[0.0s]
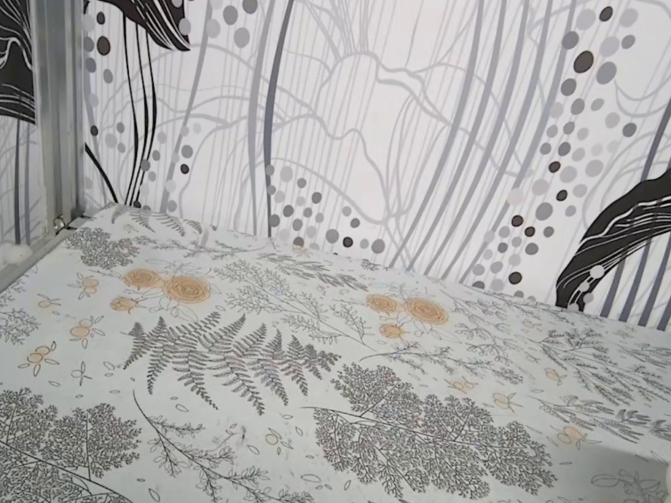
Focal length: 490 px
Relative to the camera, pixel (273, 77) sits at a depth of 46.5 centimeters.
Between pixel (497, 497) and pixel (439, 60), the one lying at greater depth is pixel (439, 60).
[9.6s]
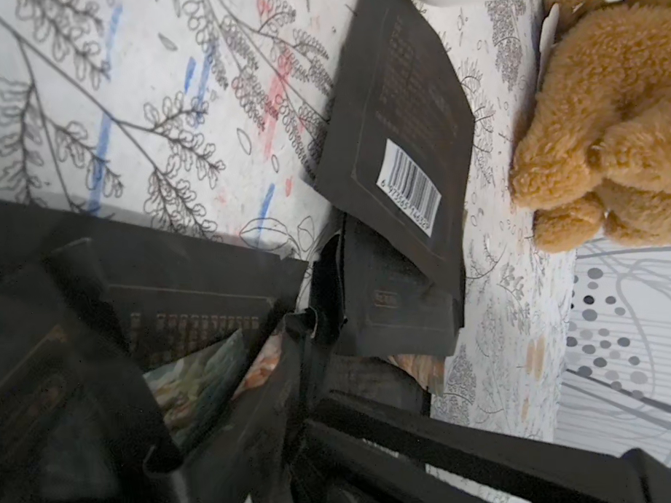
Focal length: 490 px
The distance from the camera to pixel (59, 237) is 7.8 centimeters.
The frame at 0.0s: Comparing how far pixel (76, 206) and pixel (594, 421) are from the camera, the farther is pixel (76, 206).
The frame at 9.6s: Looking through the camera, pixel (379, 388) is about 17.0 centimeters away.
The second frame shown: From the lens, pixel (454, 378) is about 27.8 centimeters away.
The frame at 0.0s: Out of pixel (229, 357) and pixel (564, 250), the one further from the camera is pixel (564, 250).
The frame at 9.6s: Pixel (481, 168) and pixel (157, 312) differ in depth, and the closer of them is pixel (157, 312).
